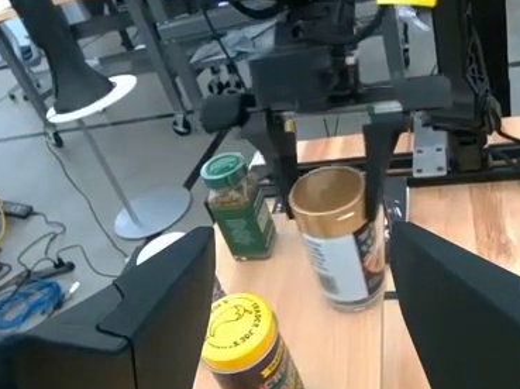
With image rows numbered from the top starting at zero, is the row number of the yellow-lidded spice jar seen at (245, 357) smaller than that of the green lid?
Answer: No
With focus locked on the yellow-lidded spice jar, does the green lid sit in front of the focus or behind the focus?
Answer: Behind the focus
